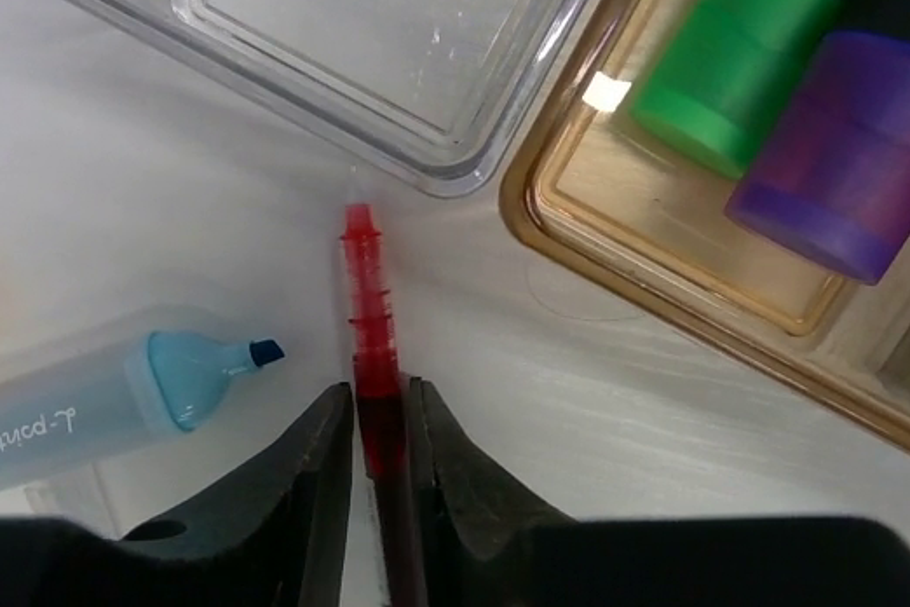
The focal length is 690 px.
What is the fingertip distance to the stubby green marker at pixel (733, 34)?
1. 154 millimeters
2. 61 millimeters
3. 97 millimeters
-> 3
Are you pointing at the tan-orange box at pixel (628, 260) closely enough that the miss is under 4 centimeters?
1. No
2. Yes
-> 1
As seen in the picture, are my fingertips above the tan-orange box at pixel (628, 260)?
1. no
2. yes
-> 1
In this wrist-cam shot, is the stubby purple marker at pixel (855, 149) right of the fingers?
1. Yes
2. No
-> 1
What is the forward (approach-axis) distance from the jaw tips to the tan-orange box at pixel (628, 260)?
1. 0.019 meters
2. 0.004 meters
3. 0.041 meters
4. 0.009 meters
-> 1
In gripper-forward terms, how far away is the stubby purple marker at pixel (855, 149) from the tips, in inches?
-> 0.3 inches.
